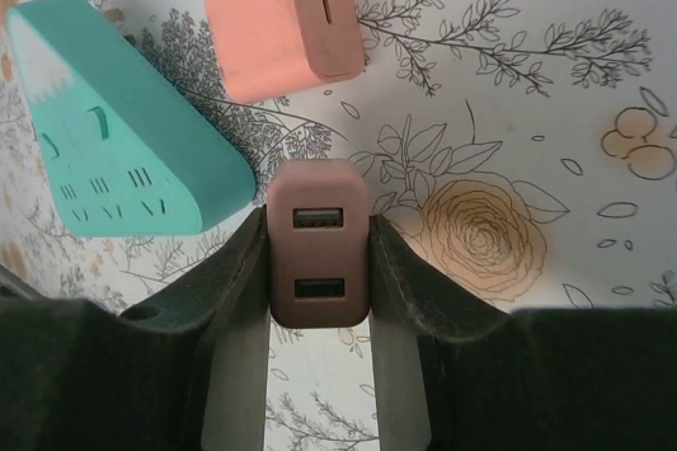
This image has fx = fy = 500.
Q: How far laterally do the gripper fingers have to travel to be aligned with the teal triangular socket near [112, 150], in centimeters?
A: 9.1 cm to the left
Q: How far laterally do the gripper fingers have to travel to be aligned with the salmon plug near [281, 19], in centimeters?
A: 1.2 cm to the left
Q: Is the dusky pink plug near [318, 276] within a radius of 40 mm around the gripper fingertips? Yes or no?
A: yes
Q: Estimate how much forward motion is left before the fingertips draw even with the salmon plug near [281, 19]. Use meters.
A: approximately 0.042 m
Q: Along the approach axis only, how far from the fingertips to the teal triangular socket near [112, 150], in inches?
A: approximately 2.3 in
